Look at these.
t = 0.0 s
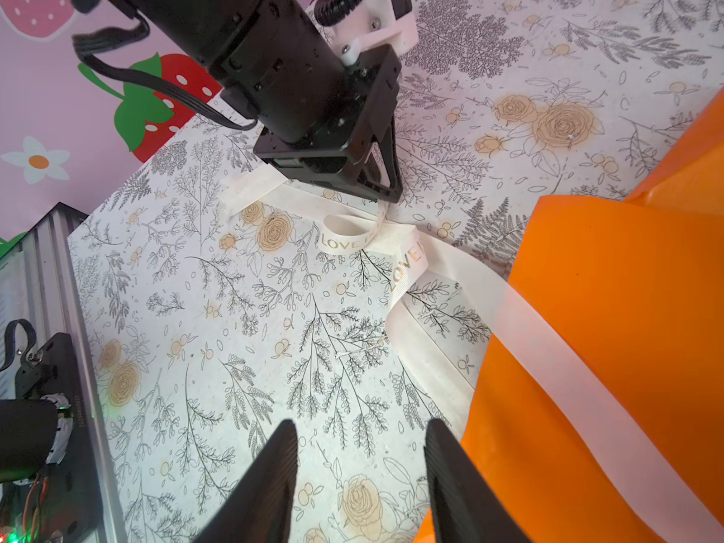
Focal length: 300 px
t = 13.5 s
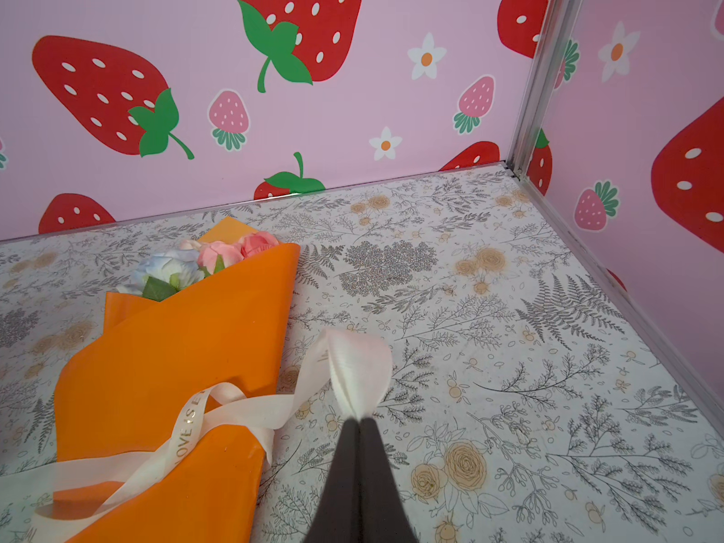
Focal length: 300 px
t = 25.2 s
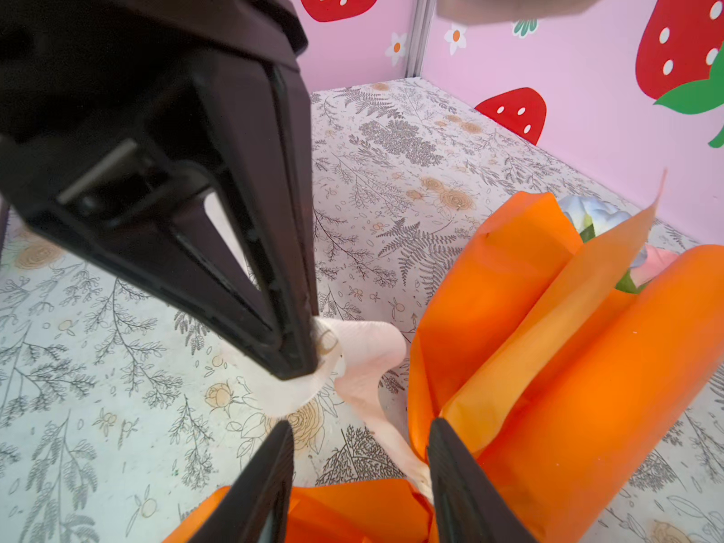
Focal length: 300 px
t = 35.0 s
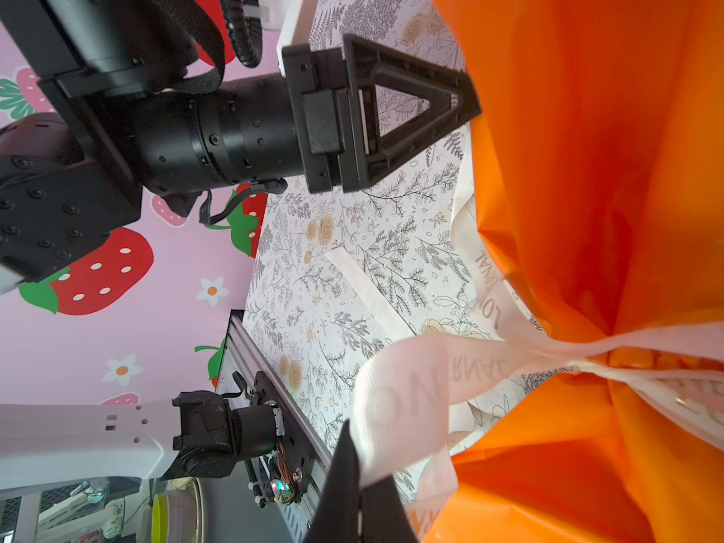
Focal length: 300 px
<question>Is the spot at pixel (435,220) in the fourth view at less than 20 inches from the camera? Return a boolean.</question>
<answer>True</answer>
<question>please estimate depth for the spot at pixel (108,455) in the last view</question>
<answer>Roughly 11.5 inches</answer>
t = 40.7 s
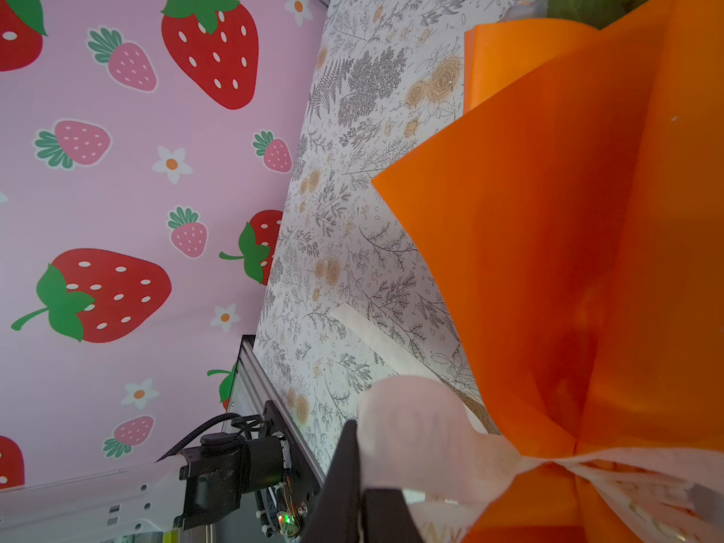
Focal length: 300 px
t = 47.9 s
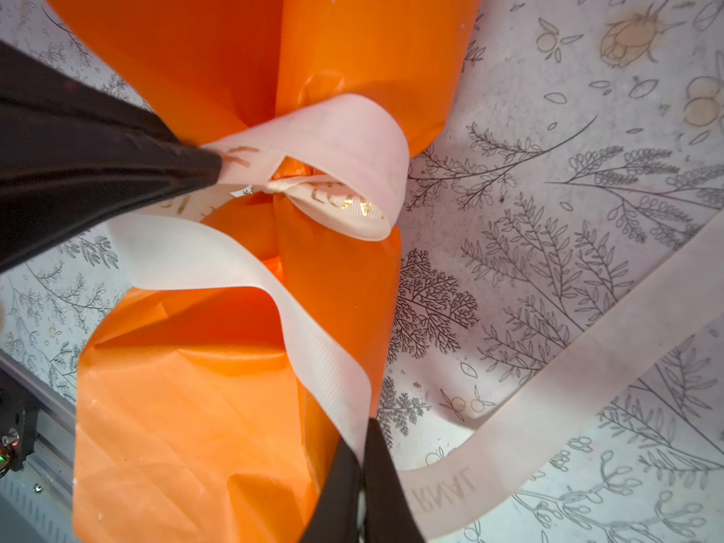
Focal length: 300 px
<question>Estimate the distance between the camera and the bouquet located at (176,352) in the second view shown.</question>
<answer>Roughly 14.0 inches</answer>
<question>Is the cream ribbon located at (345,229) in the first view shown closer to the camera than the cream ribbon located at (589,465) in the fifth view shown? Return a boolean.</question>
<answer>False</answer>
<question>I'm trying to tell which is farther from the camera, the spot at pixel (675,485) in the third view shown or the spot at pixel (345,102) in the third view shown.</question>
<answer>The spot at pixel (345,102) in the third view shown</answer>
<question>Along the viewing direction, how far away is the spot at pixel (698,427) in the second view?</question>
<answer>Roughly 11.8 inches</answer>
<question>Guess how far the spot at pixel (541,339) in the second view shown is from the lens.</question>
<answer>Roughly 14.6 inches</answer>
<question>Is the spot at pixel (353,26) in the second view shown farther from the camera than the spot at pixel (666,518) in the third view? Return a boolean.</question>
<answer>True</answer>
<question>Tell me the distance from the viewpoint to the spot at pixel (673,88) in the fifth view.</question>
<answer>Roughly 4.4 inches</answer>
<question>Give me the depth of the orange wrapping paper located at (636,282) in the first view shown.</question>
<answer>Roughly 6.4 inches</answer>
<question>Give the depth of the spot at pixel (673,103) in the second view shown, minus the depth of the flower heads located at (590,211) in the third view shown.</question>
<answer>2.6 inches</answer>
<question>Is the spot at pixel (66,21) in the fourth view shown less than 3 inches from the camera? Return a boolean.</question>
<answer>False</answer>
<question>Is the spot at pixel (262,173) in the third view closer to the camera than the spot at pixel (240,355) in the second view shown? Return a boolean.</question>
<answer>True</answer>
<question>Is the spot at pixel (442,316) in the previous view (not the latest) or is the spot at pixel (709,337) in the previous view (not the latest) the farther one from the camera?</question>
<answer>The spot at pixel (442,316) in the previous view (not the latest)</answer>
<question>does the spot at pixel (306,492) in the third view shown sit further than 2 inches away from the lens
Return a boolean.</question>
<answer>True</answer>
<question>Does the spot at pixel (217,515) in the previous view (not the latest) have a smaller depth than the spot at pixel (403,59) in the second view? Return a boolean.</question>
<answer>True</answer>
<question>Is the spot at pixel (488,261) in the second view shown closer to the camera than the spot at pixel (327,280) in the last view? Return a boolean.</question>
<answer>False</answer>
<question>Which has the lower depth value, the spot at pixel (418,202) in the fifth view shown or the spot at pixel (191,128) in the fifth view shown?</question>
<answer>The spot at pixel (418,202) in the fifth view shown</answer>
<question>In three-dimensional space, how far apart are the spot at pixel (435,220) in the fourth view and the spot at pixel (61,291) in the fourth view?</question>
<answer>Roughly 24.7 inches</answer>
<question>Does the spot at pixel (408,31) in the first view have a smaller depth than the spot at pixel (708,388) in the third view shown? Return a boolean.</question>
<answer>True</answer>
